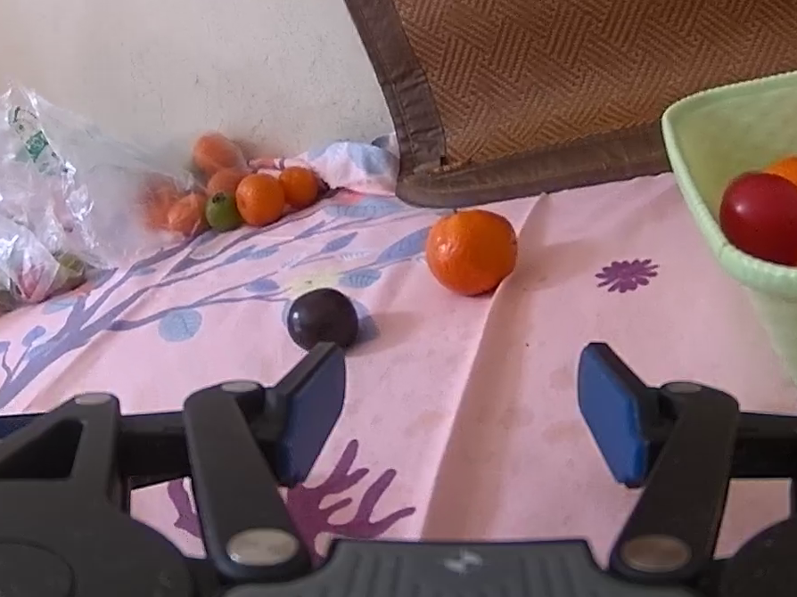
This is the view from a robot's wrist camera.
to get centred horizontally in the frame, the red fruit at (768, 217) needs to go left.
The red fruit at (768, 217), when compared with the orange at (471, 249) in the photo, sits on the right.
Measured along the camera's axes, the move that sends the red fruit at (768, 217) to where the plastic bag at (5, 221) is comes to 17.9 in left, 0.5 in down and 10.8 in forward.
the plastic bag at (5, 221) is the destination; in depth from the camera, the orange at (471, 249) goes farther
